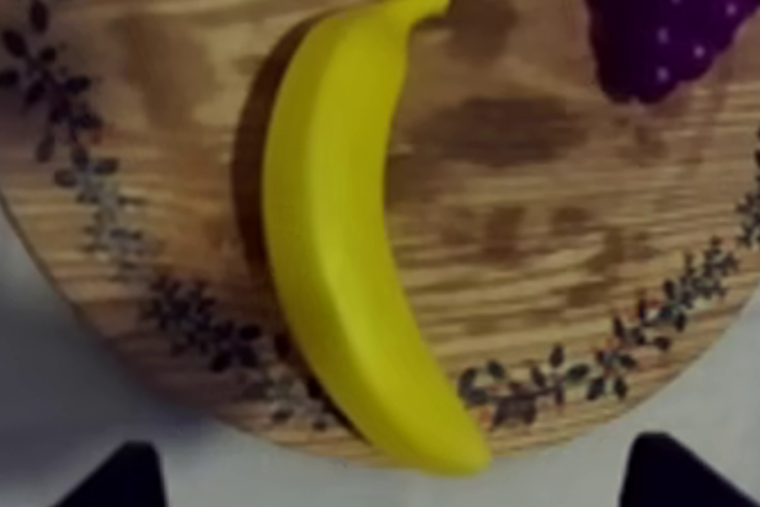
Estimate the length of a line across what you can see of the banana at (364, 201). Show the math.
Actual span: about 13.9 cm
Endpoints: (347, 9), (387, 455)
Span in pixels = sqrt((387 - 347)^2 + (455 - 9)^2) = 448 px
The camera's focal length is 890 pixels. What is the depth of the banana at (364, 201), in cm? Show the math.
Depth = focal length * actual span / span in pixels = 890 * 13.9 / 448 = 27.6 cm
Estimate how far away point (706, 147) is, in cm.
32.4
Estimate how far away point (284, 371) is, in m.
0.285
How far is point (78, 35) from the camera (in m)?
0.249
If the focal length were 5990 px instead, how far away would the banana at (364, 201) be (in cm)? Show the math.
Depth = focal length * actual span / span in pixels = 5990 * 13.9 / 448 = 185.9 cm
